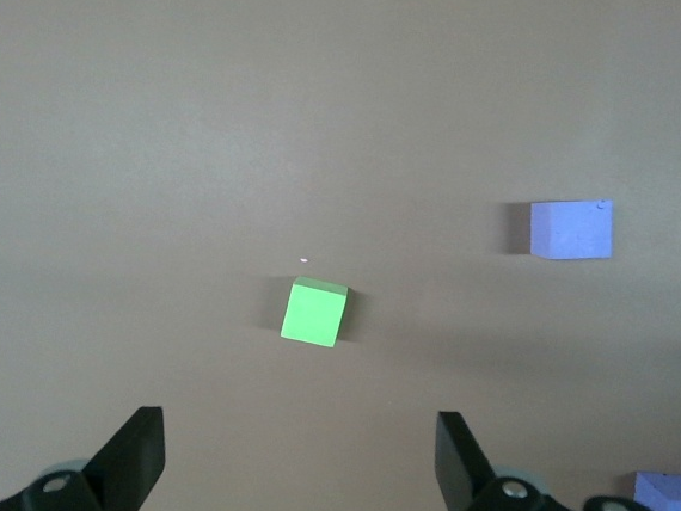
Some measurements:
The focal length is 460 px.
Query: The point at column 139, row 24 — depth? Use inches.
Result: about 21.1 inches
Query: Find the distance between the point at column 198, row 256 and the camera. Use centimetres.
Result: about 56.1 centimetres
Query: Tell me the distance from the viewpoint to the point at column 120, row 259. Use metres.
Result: about 0.565 metres
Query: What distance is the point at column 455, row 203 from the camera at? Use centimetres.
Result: about 54.3 centimetres
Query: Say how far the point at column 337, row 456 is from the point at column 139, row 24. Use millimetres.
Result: about 576 millimetres
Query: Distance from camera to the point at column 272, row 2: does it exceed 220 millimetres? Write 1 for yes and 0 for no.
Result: 1
